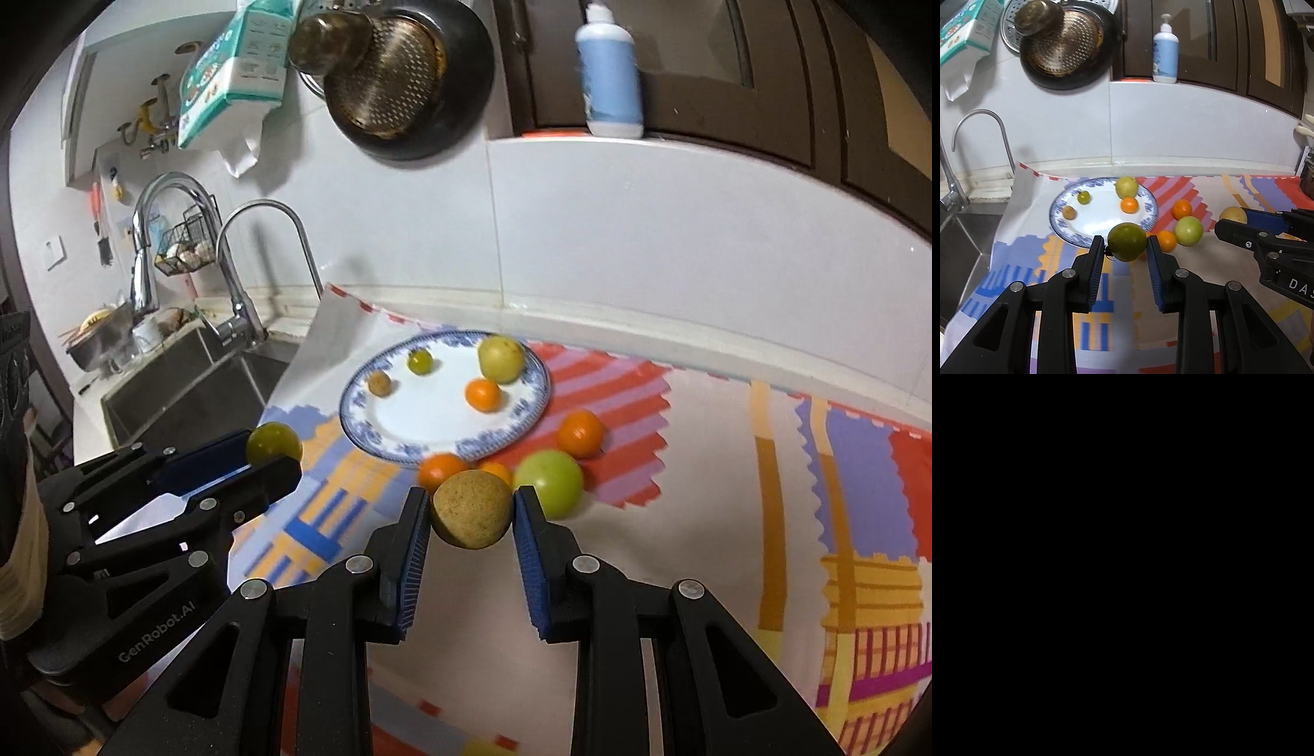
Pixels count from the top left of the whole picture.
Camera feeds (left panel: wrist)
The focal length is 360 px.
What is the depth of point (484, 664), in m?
0.17
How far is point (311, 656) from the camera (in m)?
0.05
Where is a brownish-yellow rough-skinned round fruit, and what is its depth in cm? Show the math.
Position in the image: (471, 510)
Endpoints: (430, 510), (513, 510)
Apparent span = 513 - 430 = 83 px
Physical span ≈ 2.5 cm
Depth = focal length · physical span / apparent span = 360 · 2.5 / 83 = 10.8 cm
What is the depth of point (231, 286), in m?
0.53
